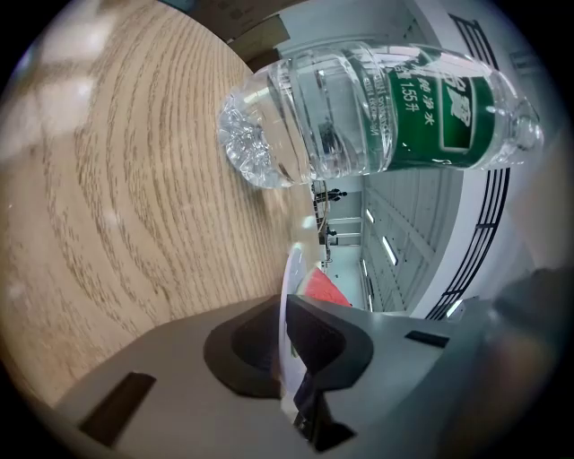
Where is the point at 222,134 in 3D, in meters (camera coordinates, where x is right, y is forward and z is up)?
(-0.035, 0.065, 0.054)

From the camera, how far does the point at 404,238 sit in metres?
2.47

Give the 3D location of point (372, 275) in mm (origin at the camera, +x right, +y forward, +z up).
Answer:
(2950, 3947, -1570)

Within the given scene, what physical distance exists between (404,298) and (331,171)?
3.86 metres

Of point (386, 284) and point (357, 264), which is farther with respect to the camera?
point (357, 264)

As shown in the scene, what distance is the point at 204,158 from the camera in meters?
0.06

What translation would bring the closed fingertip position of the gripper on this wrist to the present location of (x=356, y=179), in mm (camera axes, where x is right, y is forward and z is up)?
(2658, 4413, 1886)

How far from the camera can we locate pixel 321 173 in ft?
0.25

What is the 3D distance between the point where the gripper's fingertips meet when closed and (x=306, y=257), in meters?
0.11

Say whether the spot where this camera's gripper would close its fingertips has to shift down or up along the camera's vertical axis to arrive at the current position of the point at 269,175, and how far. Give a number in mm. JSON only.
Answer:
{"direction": "up", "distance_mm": 87}

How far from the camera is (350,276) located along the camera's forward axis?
4219mm

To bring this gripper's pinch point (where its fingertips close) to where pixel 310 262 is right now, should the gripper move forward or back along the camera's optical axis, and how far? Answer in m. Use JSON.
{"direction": "forward", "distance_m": 0.137}

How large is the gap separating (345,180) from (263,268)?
5.46m

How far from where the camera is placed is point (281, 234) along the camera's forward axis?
0.14m

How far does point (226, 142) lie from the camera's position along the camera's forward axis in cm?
6.6

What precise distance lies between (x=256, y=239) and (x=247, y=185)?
3.9cm

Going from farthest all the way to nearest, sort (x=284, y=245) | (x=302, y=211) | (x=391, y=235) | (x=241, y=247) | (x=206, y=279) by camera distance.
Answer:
(x=391, y=235) > (x=302, y=211) > (x=284, y=245) > (x=241, y=247) > (x=206, y=279)

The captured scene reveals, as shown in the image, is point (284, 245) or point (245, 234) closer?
point (245, 234)

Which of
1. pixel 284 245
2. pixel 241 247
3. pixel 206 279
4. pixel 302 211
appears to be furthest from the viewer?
pixel 302 211

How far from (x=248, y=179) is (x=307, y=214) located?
0.573 feet

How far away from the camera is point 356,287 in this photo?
158.13 inches

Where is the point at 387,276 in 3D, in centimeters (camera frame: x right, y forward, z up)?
(293.5, 322.9, -136.9)

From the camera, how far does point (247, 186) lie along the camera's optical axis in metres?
0.09

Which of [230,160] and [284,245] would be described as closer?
[230,160]

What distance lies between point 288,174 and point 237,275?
0.222 feet

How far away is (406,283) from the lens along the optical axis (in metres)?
2.28
